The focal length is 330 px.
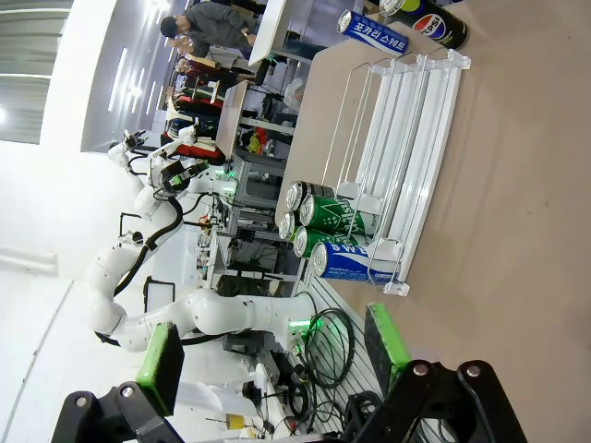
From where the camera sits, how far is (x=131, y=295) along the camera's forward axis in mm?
3511

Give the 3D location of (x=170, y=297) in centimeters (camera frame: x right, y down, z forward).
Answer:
(-52.9, 29.0, 133.3)

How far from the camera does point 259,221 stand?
301.9 cm

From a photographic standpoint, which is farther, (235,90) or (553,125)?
(235,90)

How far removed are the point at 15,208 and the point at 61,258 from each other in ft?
3.102

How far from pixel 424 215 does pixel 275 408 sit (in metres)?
0.960

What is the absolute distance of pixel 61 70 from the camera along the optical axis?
9.770ft

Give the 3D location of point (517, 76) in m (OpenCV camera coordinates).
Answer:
(0.284, -0.196, 0.332)

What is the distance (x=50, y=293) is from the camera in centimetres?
334.5

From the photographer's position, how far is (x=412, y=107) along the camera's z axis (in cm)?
53.0

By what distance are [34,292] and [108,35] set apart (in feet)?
10.803

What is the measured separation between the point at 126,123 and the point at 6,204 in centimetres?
237.9

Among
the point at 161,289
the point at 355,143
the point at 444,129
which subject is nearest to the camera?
the point at 444,129

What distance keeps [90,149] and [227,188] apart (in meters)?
2.553

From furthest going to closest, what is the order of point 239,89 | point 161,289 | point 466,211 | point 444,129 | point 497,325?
1. point 239,89
2. point 161,289
3. point 444,129
4. point 466,211
5. point 497,325

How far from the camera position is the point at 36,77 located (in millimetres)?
2835

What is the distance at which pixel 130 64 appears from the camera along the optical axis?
4223 mm

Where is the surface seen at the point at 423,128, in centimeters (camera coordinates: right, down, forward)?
(20.6, -16.1, 49.9)

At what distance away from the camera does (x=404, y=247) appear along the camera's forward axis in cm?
50.5

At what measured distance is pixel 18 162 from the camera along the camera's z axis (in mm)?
3084

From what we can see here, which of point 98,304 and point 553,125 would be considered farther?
point 98,304

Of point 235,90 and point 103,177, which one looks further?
point 103,177

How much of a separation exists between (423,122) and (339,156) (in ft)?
0.938
